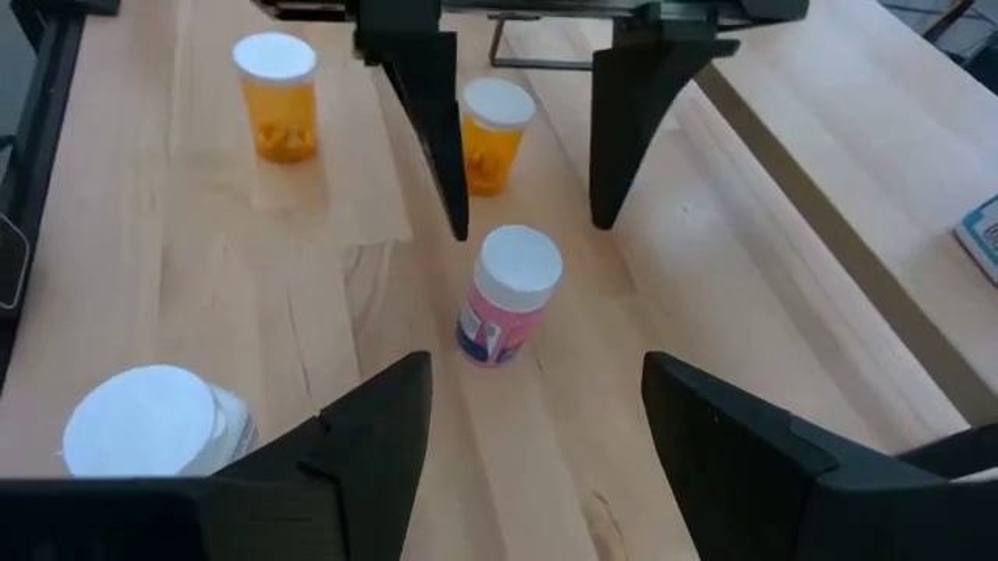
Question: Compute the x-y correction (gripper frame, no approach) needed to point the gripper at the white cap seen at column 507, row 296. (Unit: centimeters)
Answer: left 0.5 centimeters and down 2.8 centimeters

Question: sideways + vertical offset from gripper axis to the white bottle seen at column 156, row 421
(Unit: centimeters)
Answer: left 10.9 centimeters and down 3.3 centimeters

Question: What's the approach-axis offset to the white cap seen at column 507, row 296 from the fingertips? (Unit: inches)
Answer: 4.3 inches

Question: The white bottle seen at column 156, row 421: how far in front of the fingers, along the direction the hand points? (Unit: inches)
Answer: 1.0 inches

